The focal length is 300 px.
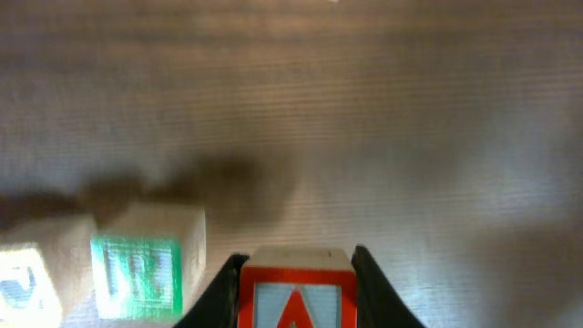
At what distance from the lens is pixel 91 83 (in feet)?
0.380

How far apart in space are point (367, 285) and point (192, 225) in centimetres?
7.2

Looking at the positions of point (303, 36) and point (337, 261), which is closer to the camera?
point (337, 261)

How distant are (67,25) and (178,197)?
0.078 m

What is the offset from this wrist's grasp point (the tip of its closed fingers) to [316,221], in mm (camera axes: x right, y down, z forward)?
(12, -9, 34)

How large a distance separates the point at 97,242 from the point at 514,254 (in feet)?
0.559

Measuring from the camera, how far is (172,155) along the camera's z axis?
0.122 meters

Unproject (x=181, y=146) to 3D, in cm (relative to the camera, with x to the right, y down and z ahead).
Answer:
(-4.5, -0.8, 12.2)

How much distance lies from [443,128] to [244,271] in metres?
0.096

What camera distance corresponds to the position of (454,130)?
0.121 meters

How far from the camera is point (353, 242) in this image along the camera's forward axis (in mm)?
131

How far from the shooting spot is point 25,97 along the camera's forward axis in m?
0.117

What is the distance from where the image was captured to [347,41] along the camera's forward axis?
0.113 metres

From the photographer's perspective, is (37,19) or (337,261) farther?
(37,19)

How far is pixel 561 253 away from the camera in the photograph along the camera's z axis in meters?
0.133

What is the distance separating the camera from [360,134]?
4.76 inches

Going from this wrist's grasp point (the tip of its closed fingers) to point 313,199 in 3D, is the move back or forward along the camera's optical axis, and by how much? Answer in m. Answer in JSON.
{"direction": "forward", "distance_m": 0.032}

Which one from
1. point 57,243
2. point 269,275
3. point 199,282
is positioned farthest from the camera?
point 199,282

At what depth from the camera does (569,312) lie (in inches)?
5.50

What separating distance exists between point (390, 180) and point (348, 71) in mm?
48

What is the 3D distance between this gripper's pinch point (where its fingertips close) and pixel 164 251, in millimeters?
42

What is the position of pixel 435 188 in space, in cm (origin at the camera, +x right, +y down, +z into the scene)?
(6.2, 1.0, 12.6)

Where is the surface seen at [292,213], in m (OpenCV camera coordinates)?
(0.000, 0.021, 0.128)

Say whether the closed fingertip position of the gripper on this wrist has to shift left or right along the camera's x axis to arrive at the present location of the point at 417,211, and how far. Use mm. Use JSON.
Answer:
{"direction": "right", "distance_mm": 56}

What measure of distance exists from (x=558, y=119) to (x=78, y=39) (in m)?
0.194

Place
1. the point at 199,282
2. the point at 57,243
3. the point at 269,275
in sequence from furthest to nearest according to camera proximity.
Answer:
the point at 199,282 → the point at 57,243 → the point at 269,275

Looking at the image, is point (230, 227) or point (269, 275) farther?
point (230, 227)
